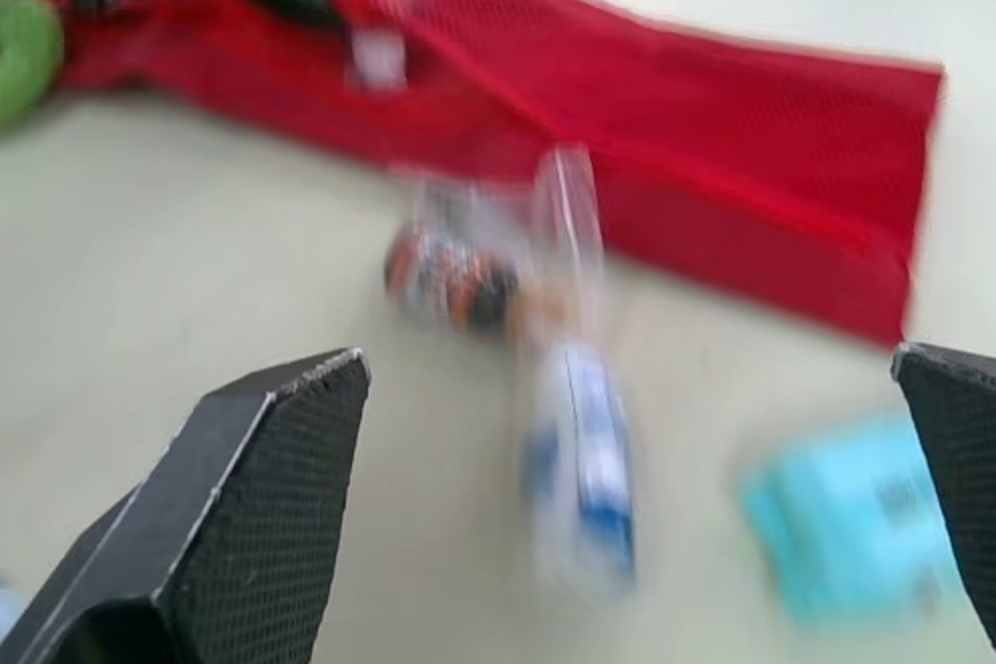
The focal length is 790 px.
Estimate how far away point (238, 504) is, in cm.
6.5
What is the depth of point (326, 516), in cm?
8.6
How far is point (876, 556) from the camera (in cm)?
21.2
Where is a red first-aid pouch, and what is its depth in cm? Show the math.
Position in the image: (763, 170)
Edges: (67, 18), (918, 207)
Apparent size = √((918 - 67)² + (207 - 18)²) = 872 px
Real size ≈ 37.6 cm
Distance = focal length × real size / apparent size = 790 × 37.6 / 872 = 34.1 cm
